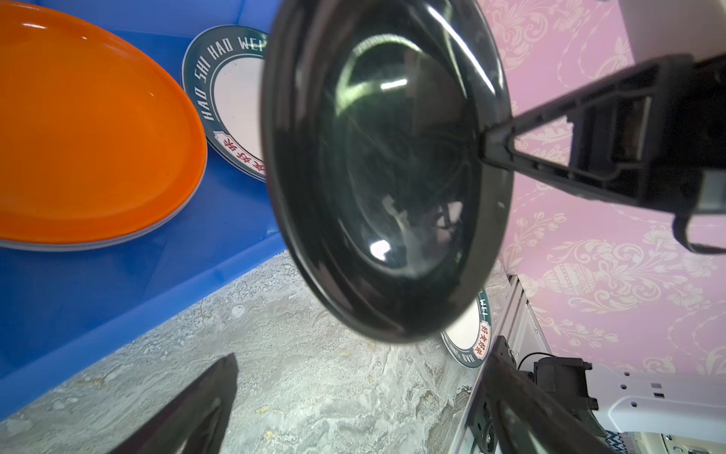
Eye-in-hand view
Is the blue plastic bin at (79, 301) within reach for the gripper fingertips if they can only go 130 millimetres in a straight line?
No.

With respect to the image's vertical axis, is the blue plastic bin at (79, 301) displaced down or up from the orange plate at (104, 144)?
down

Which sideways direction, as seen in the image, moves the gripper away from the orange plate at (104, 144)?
right

